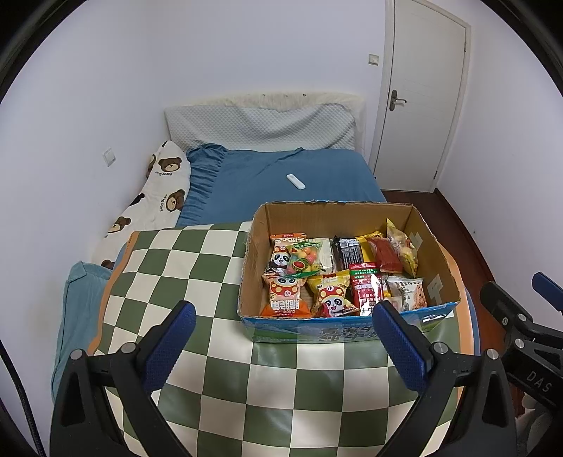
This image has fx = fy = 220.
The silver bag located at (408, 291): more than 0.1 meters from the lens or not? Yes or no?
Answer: Yes
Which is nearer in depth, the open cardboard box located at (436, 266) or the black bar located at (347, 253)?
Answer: The open cardboard box sits closer.
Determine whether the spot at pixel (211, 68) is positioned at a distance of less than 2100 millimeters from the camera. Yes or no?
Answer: Yes
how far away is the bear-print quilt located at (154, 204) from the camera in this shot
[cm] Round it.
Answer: Maybe 107 centimeters.
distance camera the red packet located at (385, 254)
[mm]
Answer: It's 371 millimeters away.
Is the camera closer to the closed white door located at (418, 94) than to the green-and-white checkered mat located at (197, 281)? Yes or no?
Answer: No
